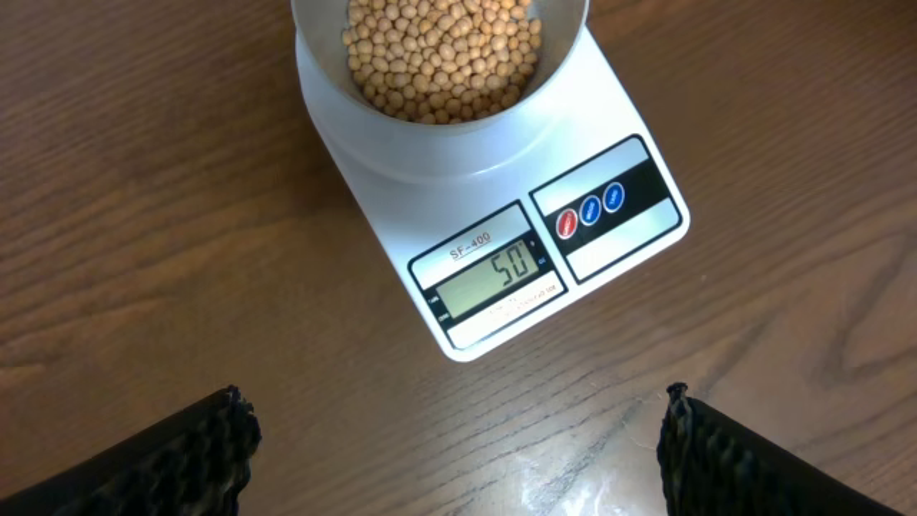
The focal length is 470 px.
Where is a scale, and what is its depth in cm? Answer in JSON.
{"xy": [510, 234], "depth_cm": 24.3}
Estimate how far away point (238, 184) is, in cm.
26.3
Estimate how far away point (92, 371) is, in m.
0.255
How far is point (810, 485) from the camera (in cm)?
6.4
